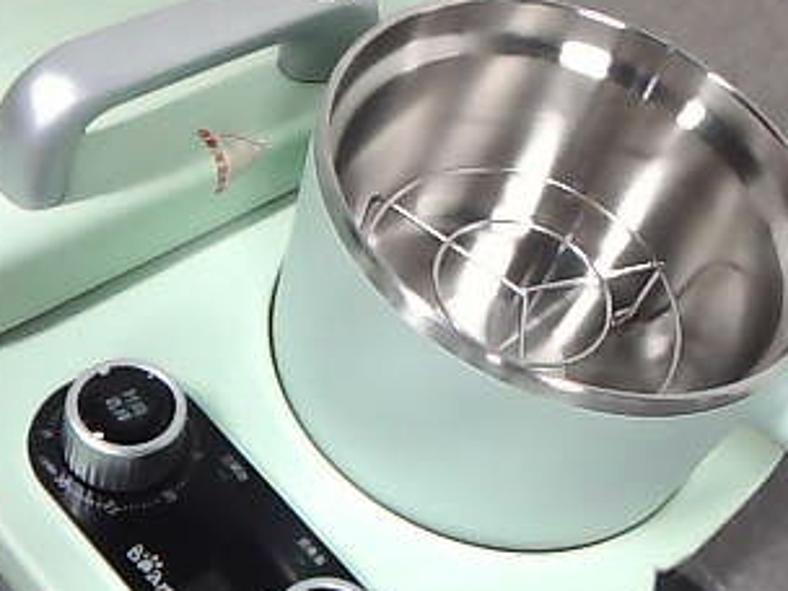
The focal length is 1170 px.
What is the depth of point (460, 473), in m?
0.323
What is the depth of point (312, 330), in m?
0.335
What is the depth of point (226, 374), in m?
0.364
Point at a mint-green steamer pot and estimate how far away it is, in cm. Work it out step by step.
Position in the image: (558, 270)
Endpoints: (649, 513), (679, 53)
Span in the image = √((679 − 649)² + (513 − 53)²) = 461 px
Real span ≈ 14.4 cm
Depth = focal length × real span / span in the image = 1170 × 14.4 / 461 = 36.5 cm
